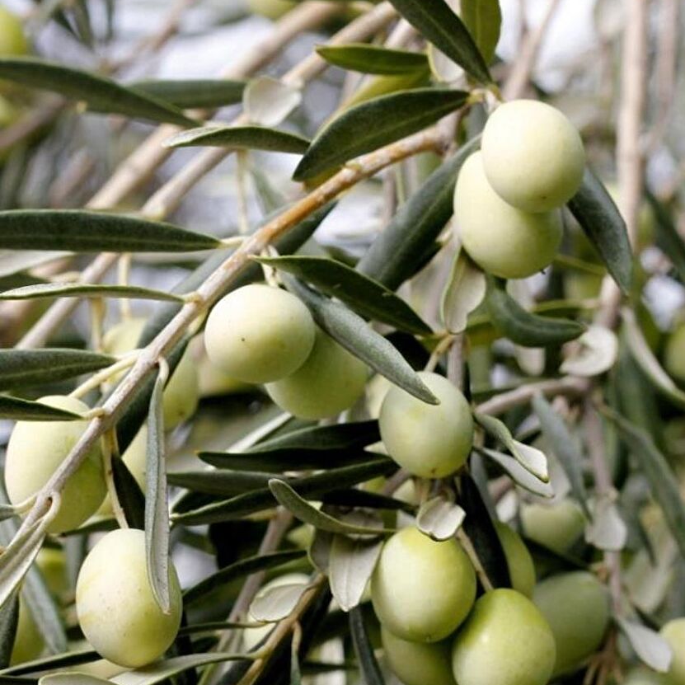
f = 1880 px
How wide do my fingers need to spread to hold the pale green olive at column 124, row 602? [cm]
1.8 cm
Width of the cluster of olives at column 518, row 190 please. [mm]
20 mm
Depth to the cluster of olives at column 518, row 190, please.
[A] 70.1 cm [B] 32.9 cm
B
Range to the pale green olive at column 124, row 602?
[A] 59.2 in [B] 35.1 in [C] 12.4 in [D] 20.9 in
C
